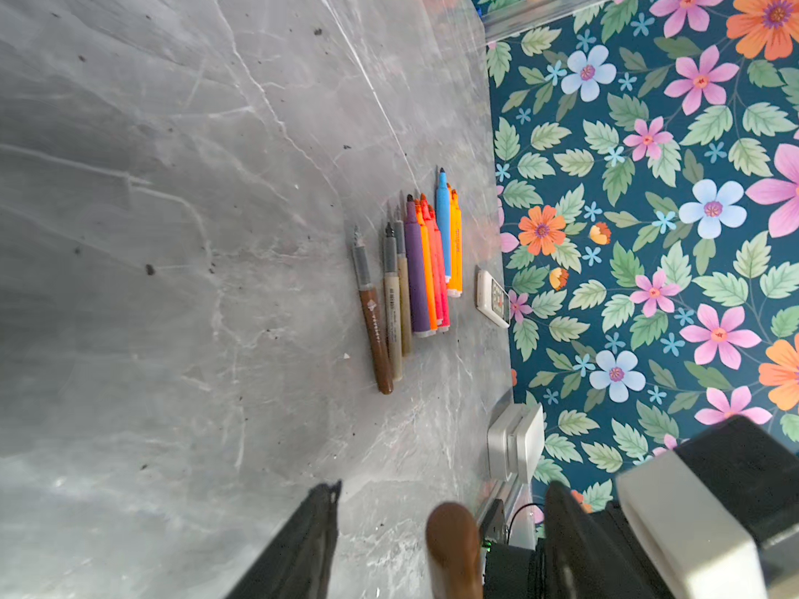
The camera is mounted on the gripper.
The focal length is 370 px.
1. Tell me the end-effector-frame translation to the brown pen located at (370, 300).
0.051 meters left; 0.040 meters down; 0.182 meters forward
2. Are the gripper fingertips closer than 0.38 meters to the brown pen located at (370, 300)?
yes
